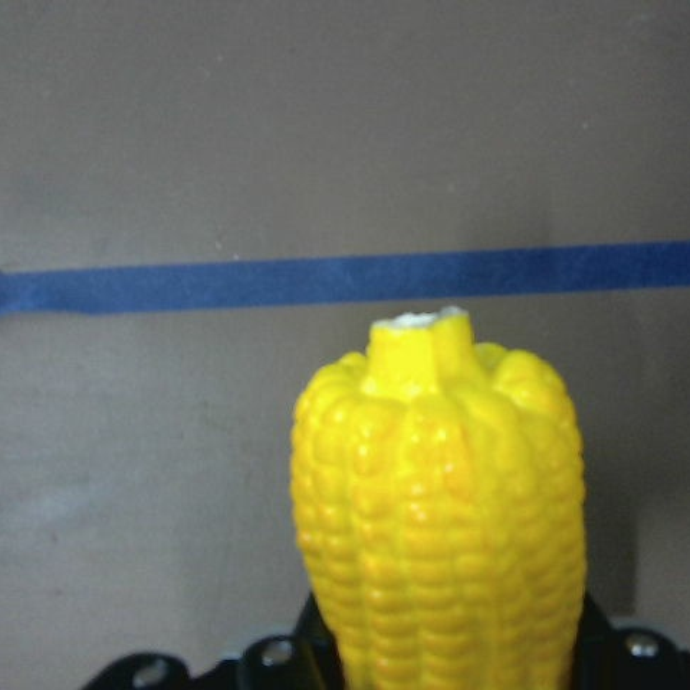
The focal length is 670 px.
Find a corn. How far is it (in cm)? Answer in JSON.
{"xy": [437, 466], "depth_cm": 9.8}
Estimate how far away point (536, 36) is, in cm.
13.3
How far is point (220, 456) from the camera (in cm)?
15.4
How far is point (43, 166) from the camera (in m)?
0.138
